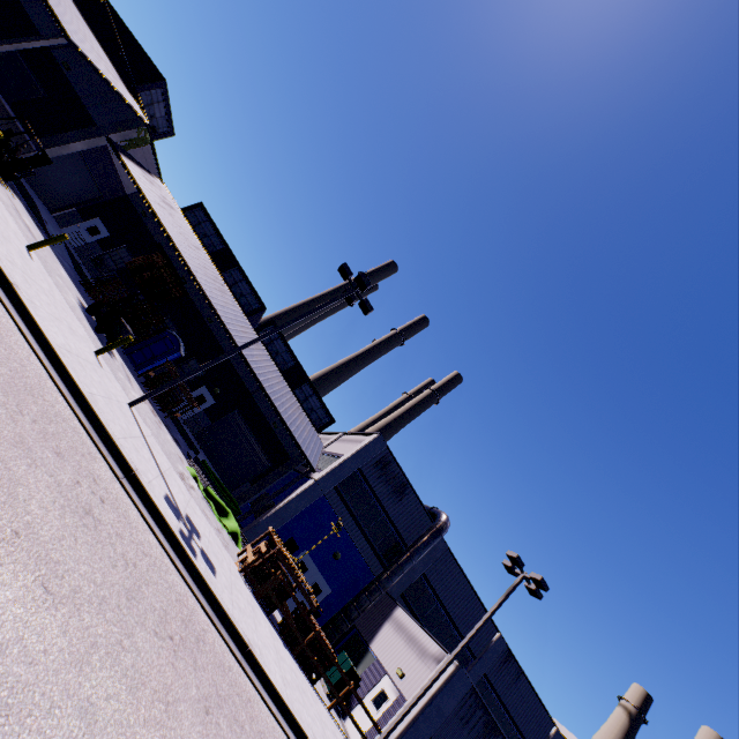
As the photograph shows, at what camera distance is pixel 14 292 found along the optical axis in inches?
324

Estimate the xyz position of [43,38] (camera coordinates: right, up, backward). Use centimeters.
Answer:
(-1447, 1467, -1639)

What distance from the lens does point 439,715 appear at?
14625 mm

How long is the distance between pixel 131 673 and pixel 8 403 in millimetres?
4222

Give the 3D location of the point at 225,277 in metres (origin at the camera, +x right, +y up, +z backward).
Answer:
(-12.64, 8.07, -32.50)

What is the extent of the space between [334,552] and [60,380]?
18138mm

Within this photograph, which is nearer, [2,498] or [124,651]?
[2,498]

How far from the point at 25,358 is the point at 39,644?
6020mm

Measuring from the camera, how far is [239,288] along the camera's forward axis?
108 ft

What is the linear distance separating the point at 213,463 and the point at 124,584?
76.5ft

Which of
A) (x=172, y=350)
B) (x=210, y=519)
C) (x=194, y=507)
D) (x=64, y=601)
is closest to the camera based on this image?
(x=64, y=601)

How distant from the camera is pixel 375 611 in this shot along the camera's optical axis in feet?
70.8

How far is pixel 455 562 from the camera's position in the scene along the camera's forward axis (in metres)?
24.9

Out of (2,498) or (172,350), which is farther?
(172,350)

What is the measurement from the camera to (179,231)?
82.8 ft

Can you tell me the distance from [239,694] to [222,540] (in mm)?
8429

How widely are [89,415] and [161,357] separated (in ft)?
48.7

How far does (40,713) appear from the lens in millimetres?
3037

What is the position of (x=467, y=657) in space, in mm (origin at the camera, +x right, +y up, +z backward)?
(6412, -18932, -24281)

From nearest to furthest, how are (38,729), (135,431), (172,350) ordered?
(38,729), (135,431), (172,350)

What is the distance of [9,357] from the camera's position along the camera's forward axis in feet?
21.7

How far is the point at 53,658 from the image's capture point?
3.50 meters

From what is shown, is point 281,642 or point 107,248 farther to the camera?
point 107,248
